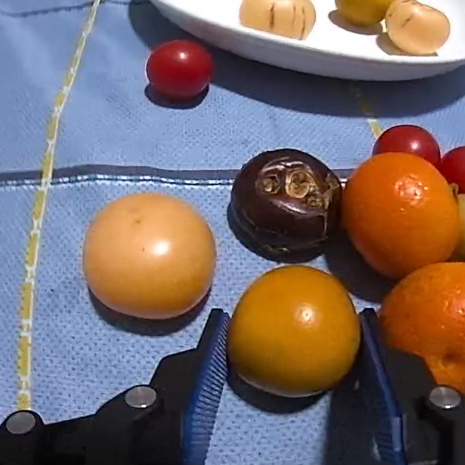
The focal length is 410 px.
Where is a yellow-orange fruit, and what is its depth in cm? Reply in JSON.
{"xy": [294, 329], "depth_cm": 10.0}
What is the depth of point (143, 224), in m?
0.117
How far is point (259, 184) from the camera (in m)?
0.141
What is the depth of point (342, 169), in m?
0.180
